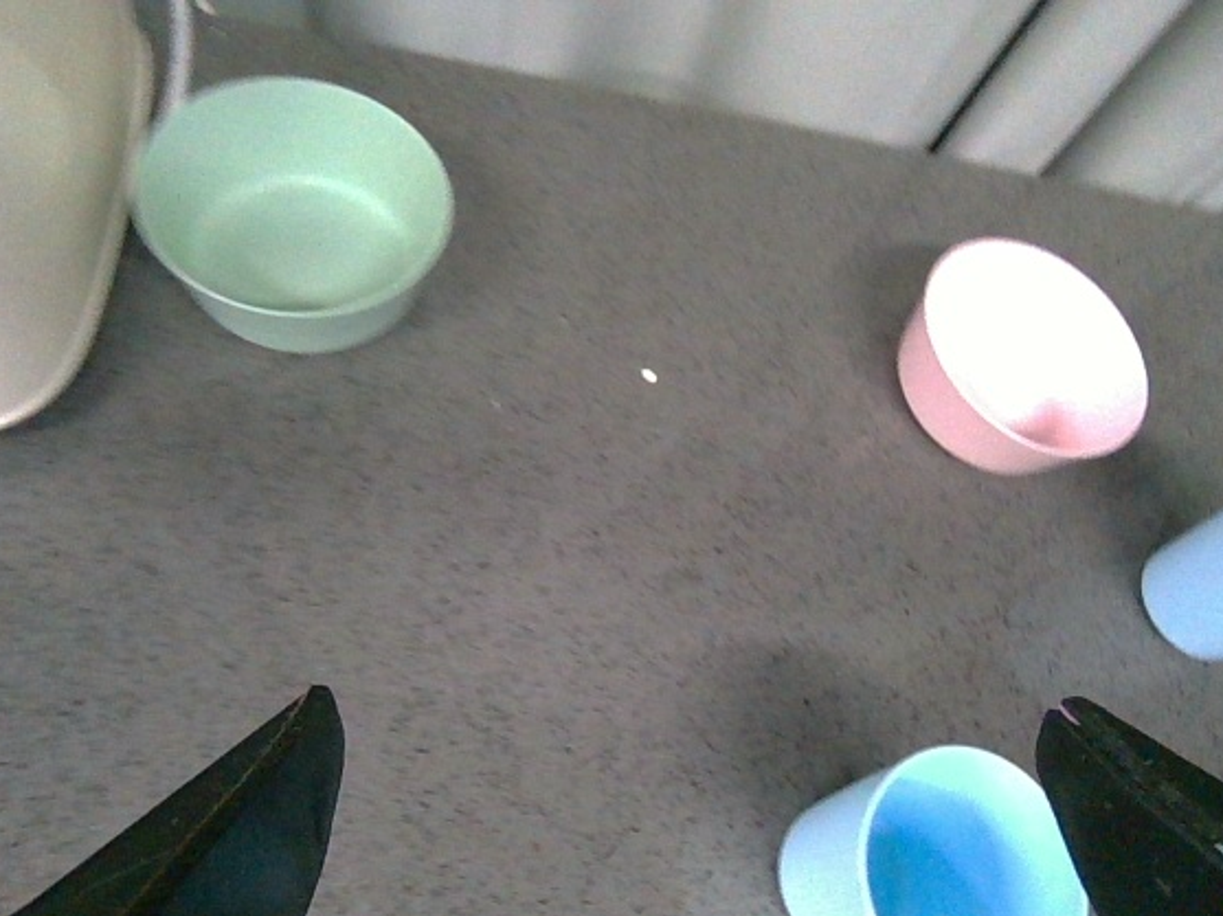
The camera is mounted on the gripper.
What's the grasp width for the green bowl at (293, 211) in inches? Number only. 4.7
What's the z-distance of the pink bowl at (1022, 356) from the camera in inches? Number only. 17.5
How far does the camera sit from the green bowl at (293, 211) in inches? Number only. 15.1
